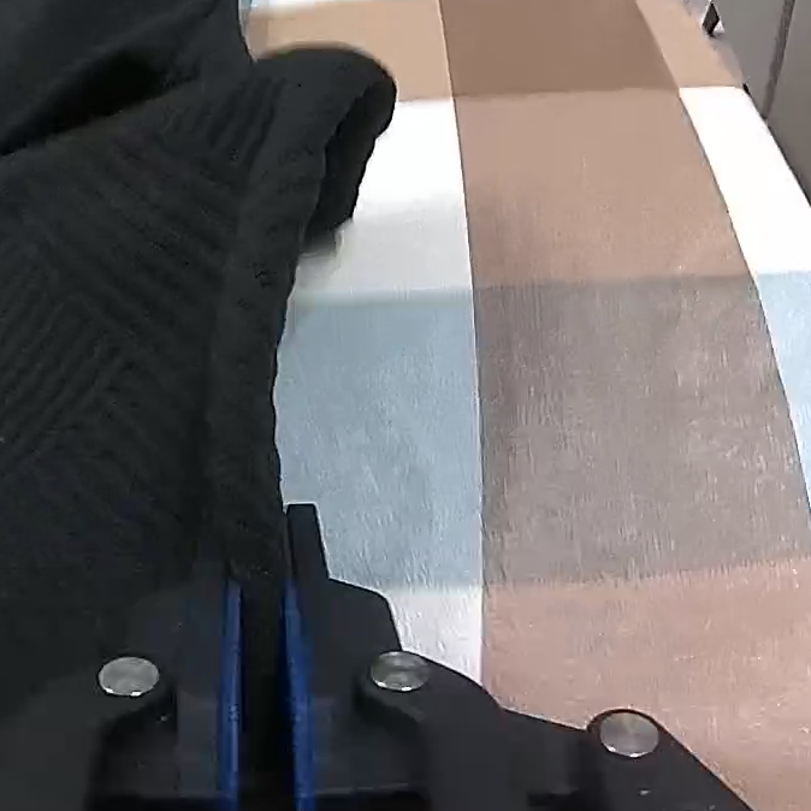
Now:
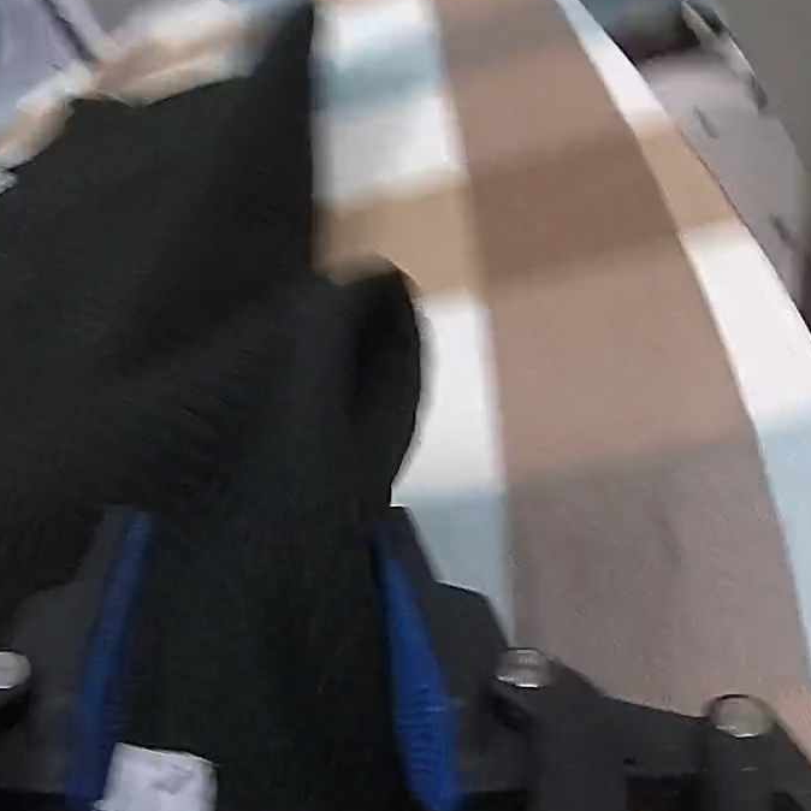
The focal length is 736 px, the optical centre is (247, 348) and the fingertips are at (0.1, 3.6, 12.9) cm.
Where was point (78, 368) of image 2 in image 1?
out of view
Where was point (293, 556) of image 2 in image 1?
[227, 333]
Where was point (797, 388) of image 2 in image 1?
[794, 248]
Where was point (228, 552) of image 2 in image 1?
[158, 317]
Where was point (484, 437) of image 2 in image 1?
[450, 240]
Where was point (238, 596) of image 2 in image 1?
[162, 364]
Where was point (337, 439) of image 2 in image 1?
[296, 212]
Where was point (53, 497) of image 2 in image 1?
out of view
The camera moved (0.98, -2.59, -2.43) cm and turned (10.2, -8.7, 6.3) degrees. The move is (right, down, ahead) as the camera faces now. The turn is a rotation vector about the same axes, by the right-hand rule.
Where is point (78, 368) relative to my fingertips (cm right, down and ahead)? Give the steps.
Match in image 1: out of view, so can't triangulate
Depth by eye: about 25.7 cm
Right of the camera = (x - centre x) * depth / focal length = (78 - 247) * 25.7 / 736 = -5.9 cm
Down from the camera = (y - centre y) * depth / focal length = (368 - 348) * 25.7 / 736 = 0.7 cm
From the fingertips = (right, down, depth) - fingertips = (-5.9, 0.7, 25.7) - (0.1, 3.6, 12.9) = (-6.0, -2.9, 12.8) cm
Would the fingertips close on that exact spot? no
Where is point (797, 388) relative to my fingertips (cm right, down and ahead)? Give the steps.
Match in image 1: (794, 248)
Lens distortion: large, but it mostly cancels out here
Corrected for the turn = (794, 248) rotated by (-10.2, 8.7, -6.3) degrees = (970, 302)
Shift in x = 970 - 797 = 173 px
Pixels from centre = 970 - 247 = 723 px
Depth = (focal length * move right - pixels from centre * move ahead) / shift = (736 * 0.98 - 723 * (-2.43)) / 173 = (721.28 - (-1756.89)) / 173 = 2478.17 / 173 = 14.3 cm
Right of the camera: about 13.5 cm
Down from the camera: about 1.0 cm
From the fingertips = (right, down, depth) - fingertips = (13.5, 1.0, 14.3) - (0.1, 3.6, 12.9) = (13.4, -2.6, 1.4) cm
Would the fingertips close on that exact spot? no
